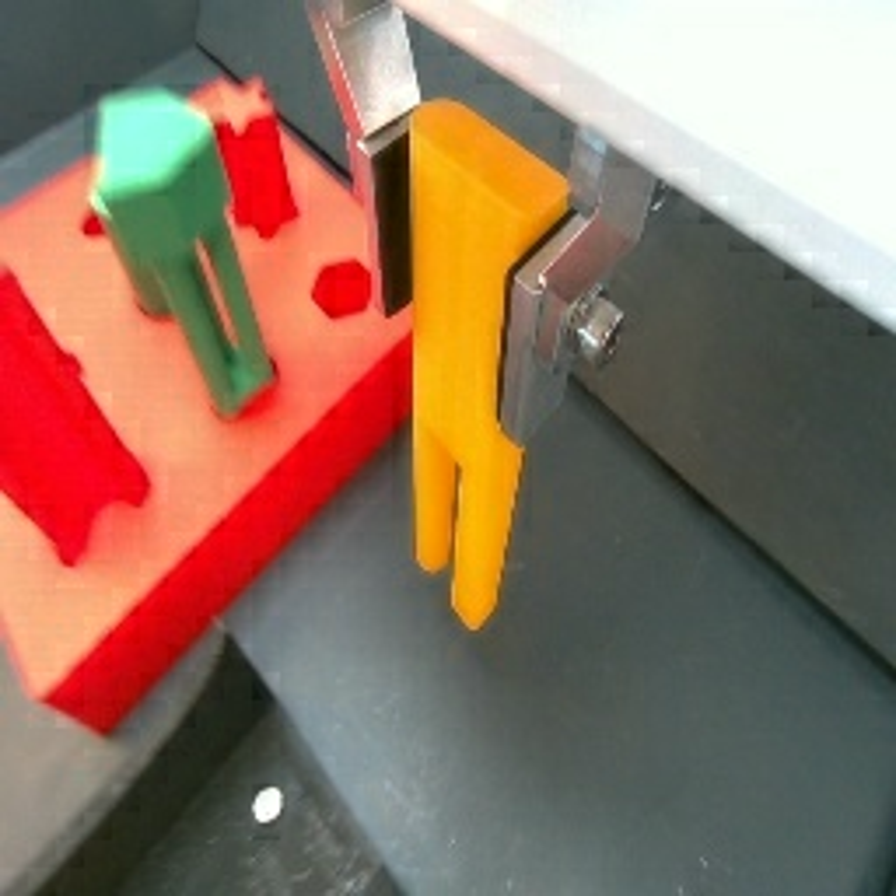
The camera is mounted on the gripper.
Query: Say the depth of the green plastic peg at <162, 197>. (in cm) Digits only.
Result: 18.0
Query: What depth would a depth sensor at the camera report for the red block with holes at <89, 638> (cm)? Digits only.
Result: 21.6
